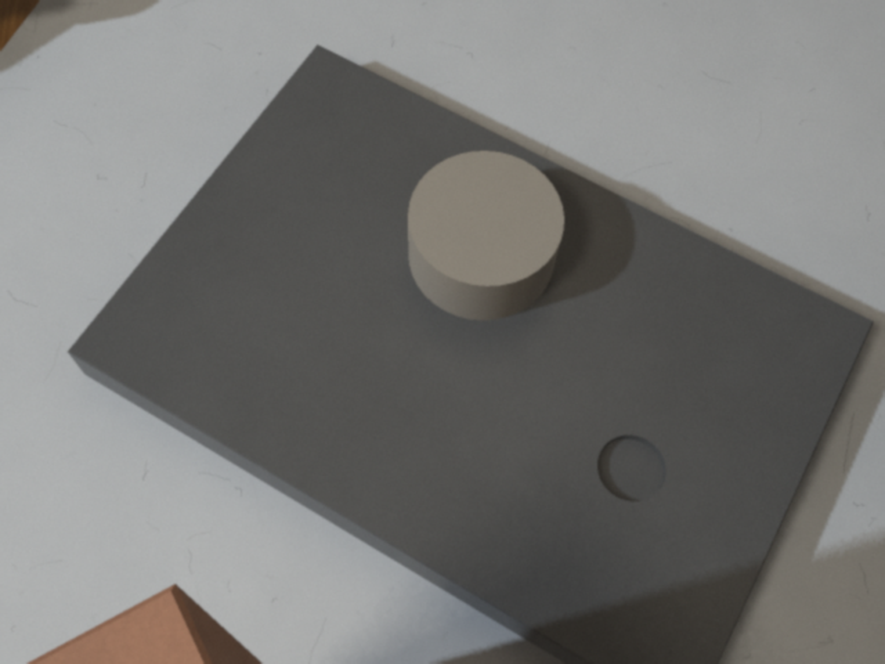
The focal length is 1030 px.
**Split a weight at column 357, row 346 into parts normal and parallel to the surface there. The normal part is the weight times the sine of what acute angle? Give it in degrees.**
90 degrees

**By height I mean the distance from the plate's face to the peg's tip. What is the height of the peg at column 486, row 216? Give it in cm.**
2.3 cm

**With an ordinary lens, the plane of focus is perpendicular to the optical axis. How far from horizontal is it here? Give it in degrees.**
24 degrees

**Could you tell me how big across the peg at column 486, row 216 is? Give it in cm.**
4.5 cm

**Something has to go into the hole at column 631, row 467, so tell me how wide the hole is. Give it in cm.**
2.0 cm

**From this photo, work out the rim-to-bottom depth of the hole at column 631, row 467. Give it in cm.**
0.4 cm

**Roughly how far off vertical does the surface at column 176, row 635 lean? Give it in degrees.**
90 degrees

